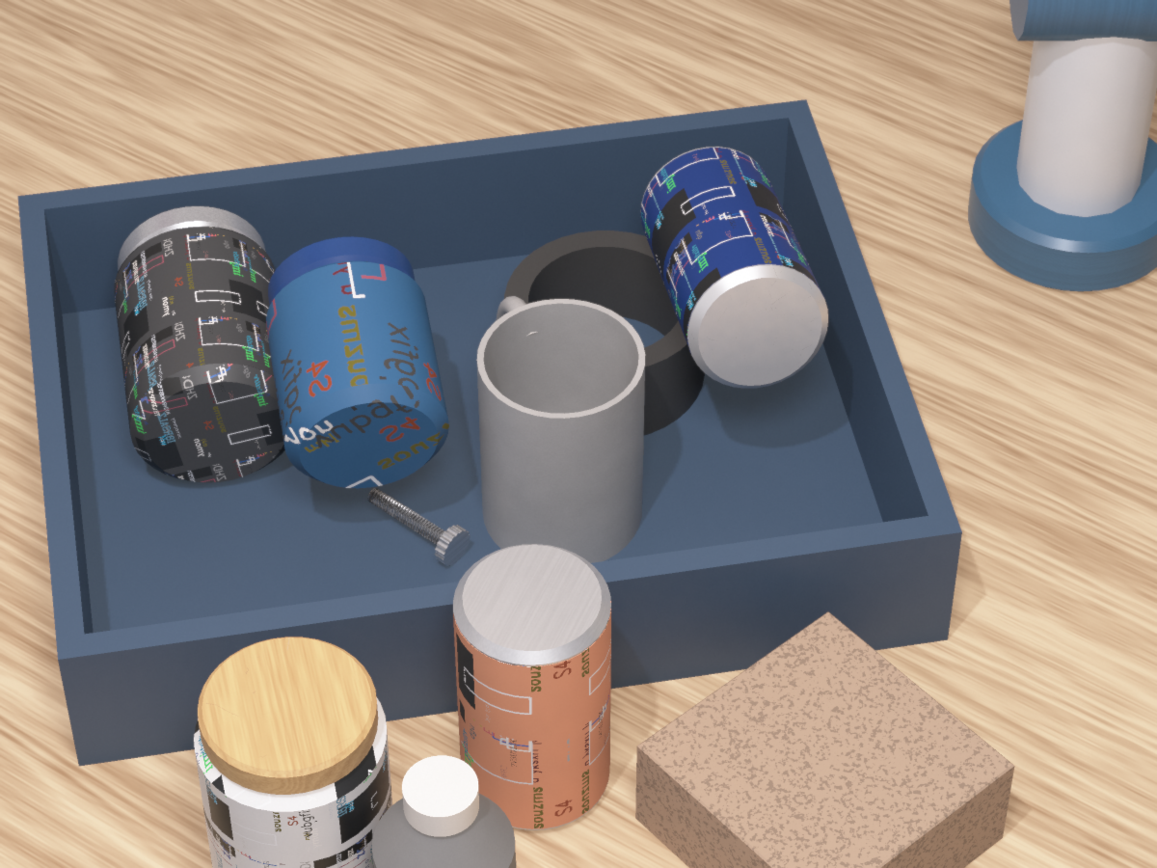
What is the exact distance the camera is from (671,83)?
169.3cm

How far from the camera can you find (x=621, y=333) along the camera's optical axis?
4.647 feet

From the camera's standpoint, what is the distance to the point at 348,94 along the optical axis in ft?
5.533

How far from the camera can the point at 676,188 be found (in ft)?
4.807

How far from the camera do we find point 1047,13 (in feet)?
4.789

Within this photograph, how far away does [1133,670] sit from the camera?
4.616ft

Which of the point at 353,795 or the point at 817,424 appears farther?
the point at 817,424

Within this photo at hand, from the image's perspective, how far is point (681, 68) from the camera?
66.98 inches

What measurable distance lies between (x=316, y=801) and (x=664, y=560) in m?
0.217

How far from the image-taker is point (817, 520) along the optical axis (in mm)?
1467

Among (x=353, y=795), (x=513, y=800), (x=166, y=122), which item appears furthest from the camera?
(x=166, y=122)

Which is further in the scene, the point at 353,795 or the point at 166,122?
the point at 166,122

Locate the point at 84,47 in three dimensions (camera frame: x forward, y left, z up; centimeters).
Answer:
(171.5, 27.6, 21.5)

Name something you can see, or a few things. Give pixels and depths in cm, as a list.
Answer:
- jar [198,345]: 143.6 cm
- can [733,268]: 139.3 cm

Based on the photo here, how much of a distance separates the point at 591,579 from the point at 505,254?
1.133 feet

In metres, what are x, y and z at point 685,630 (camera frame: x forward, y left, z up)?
(1.379, -0.048, -0.088)

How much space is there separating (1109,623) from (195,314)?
1.481 ft

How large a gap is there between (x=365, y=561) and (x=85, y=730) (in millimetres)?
167
